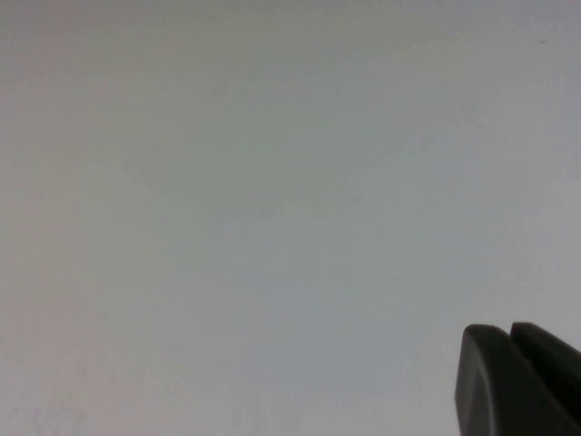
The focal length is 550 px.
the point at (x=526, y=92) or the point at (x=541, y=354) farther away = the point at (x=526, y=92)
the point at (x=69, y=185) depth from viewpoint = 42.2 centimeters
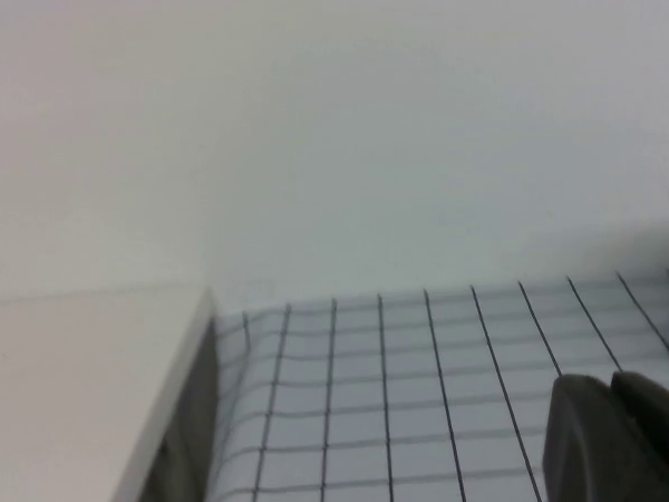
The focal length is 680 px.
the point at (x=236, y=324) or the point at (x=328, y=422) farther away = the point at (x=236, y=324)
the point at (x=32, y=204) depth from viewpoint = 72.1 centimeters
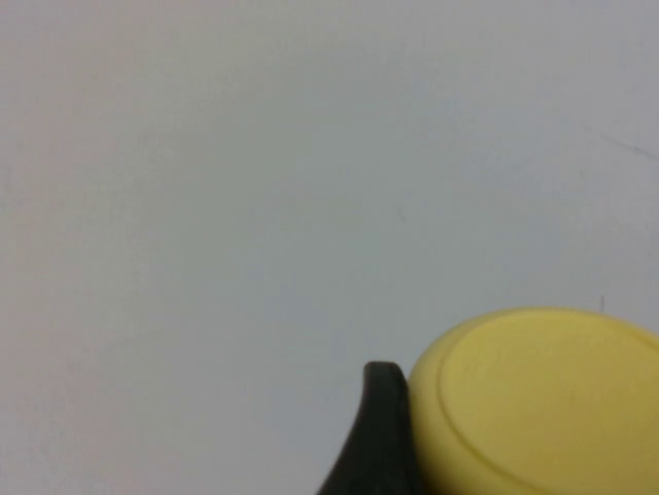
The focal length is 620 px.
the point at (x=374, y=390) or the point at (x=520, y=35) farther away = the point at (x=520, y=35)
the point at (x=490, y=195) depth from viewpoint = 56.7 centimeters
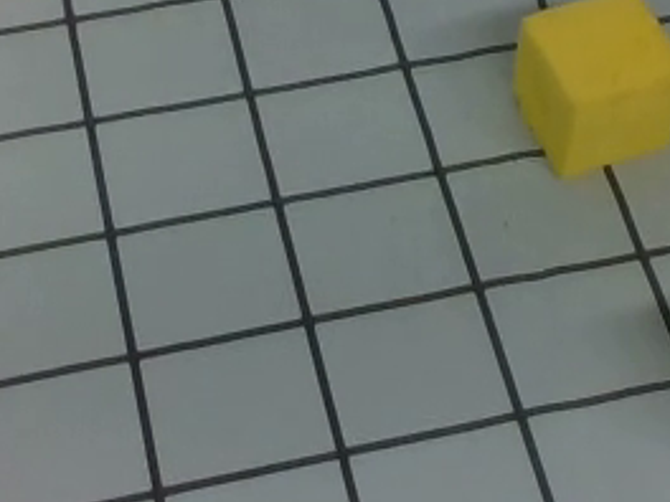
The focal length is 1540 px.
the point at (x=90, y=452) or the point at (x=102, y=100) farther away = the point at (x=102, y=100)
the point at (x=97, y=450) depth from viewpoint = 43.0 centimeters
